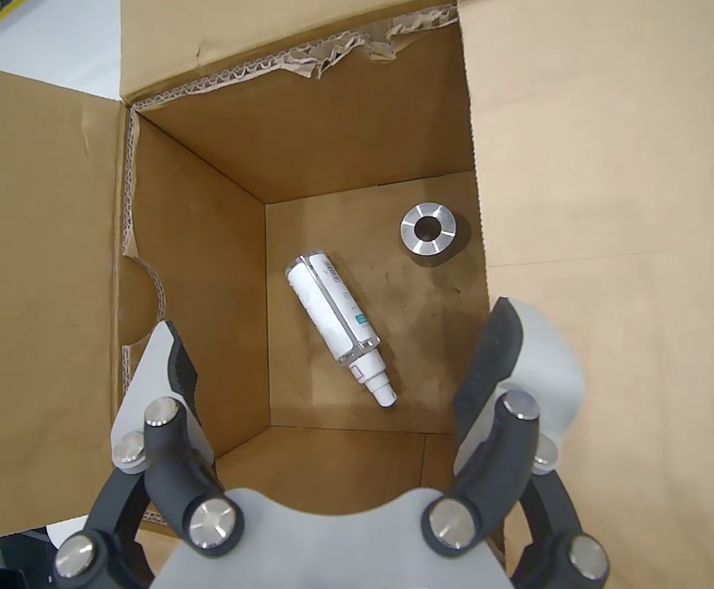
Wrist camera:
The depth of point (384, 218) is 29.9 centimetres.
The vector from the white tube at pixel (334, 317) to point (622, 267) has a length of 18.6 centimetres.
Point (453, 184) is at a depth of 28.8 centimetres.
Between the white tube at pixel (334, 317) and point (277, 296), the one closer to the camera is the white tube at pixel (334, 317).
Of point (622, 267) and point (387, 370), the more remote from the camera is point (387, 370).
